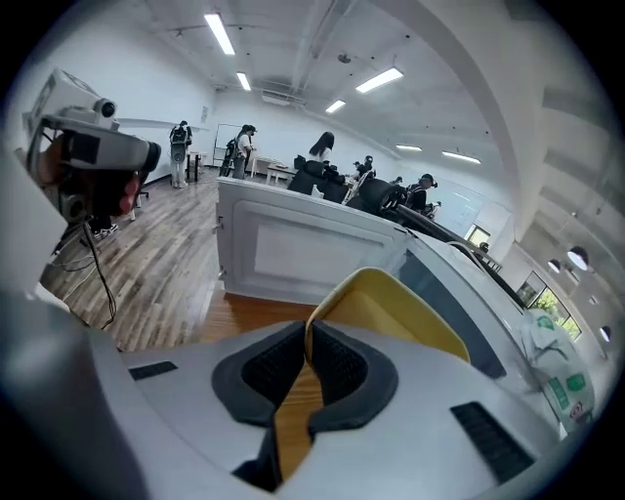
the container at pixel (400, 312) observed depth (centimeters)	13.4
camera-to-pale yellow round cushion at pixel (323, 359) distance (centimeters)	Not in the image.
